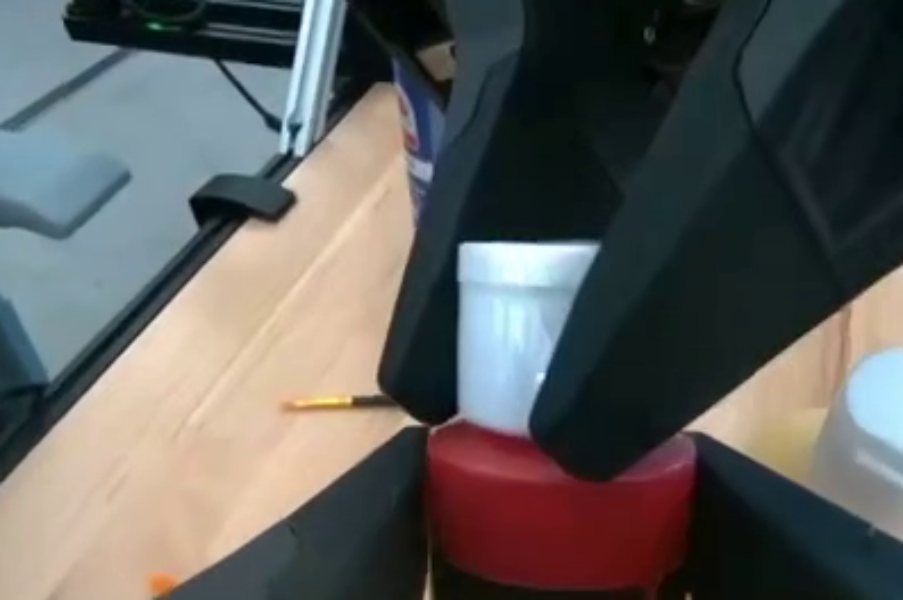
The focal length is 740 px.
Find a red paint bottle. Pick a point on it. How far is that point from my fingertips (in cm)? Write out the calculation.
Where the fingertips would meet: pixel (566, 510), depth ≈ 10.9 cm
Red paint bottle: pixel (558, 553), depth ≈ 8.4 cm
Ahead = object depth − fingertip depth = 8.4 − 10.9 = -2.5 cm
Right of the fingertips ≈ -0.3 cm
Down from the fingertips ≈ 0.1 cm
Distance = √(ahead² + right² + down²) = √((-2.5)² + (-0.3)² + 0.1²) = 2.5 cm
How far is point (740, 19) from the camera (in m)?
0.07
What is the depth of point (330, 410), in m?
0.33
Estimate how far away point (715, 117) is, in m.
0.07
